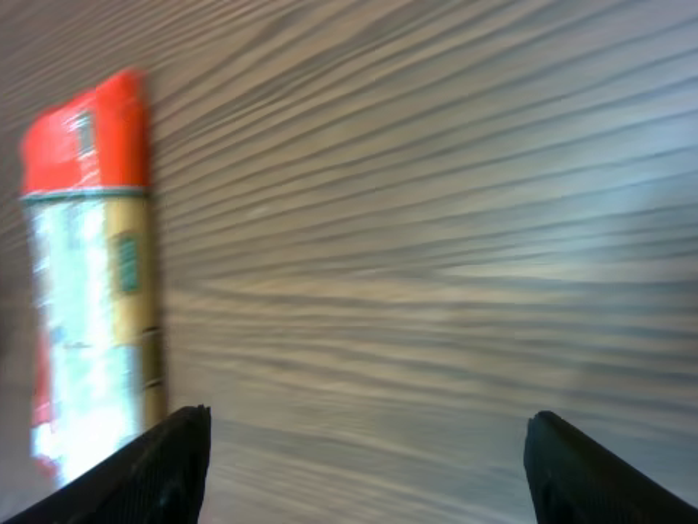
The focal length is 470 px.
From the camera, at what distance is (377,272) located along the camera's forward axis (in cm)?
19.0

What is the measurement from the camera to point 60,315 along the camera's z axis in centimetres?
25.8

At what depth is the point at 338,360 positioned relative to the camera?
0.203 meters

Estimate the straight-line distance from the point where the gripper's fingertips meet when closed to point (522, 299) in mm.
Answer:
87

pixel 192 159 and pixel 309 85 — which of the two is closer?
pixel 309 85

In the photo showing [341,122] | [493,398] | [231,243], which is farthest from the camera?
[231,243]

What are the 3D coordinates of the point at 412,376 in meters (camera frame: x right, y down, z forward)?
(0.025, 0.044, 0.183)

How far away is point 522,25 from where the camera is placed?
0.510ft

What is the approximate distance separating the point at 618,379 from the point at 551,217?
0.180 feet

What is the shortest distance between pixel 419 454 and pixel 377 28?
0.169m

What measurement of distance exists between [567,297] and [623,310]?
16mm

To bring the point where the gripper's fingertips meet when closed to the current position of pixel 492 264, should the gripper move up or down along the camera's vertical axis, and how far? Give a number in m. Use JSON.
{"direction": "up", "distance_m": 0.034}

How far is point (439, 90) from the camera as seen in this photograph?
17.3 cm

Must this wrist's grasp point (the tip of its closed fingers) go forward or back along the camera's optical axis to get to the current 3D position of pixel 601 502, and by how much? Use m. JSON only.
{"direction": "back", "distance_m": 0.031}

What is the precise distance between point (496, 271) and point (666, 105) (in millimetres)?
71

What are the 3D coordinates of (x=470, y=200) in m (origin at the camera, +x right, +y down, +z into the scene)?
(0.044, -0.022, 0.168)

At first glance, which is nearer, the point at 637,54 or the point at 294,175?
the point at 637,54

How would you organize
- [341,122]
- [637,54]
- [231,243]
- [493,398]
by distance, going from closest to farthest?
1. [637,54]
2. [493,398]
3. [341,122]
4. [231,243]

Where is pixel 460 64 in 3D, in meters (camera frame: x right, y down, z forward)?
(0.040, -0.071, 0.168)

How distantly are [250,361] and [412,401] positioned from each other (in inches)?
3.43

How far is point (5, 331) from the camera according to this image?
38.1cm

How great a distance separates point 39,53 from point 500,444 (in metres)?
0.385

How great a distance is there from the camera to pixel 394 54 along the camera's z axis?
0.598 feet

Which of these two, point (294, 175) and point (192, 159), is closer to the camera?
point (294, 175)

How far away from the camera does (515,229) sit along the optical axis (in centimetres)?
15.9

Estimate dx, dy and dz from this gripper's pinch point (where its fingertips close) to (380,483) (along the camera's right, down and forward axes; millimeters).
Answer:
(9, 56, 98)

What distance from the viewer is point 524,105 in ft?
0.511
